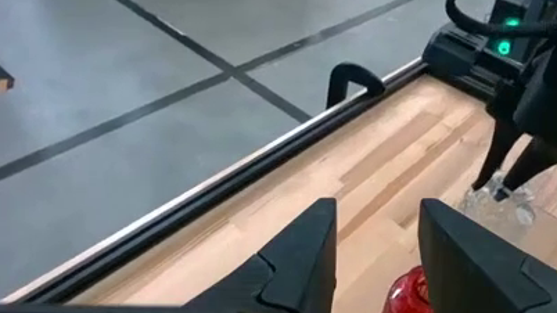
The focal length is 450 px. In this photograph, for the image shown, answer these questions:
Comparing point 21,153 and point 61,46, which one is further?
point 61,46

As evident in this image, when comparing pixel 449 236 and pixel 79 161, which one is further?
pixel 79 161

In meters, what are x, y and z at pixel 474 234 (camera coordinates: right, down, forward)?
(0.036, 0.015, 0.080)

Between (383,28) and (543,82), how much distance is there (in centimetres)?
285.3

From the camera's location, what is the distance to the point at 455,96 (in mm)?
748

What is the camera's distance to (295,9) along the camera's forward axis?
3.064m

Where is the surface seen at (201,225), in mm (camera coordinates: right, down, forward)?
(-86, 79, 541)

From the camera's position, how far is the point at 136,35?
2.717 meters

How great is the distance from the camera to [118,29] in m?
2.768

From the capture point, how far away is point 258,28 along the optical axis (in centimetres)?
283.2

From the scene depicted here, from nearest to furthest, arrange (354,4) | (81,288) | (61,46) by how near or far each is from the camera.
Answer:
(81,288)
(61,46)
(354,4)

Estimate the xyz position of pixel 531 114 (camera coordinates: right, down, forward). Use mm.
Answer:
(136, -23, 224)

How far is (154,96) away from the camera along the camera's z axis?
7.405ft

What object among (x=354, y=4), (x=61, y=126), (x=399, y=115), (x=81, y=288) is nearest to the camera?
(x=81, y=288)

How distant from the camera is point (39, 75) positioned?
7.786 feet

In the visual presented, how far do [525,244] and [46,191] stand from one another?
1.726 meters

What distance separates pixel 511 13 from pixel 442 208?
2200 mm

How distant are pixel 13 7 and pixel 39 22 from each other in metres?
0.299

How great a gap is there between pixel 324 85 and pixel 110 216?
1223 mm

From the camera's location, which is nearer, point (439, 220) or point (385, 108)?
point (439, 220)

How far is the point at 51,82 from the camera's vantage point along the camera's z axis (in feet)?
7.651

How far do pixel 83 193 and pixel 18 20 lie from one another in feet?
5.264

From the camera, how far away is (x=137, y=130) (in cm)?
206.0
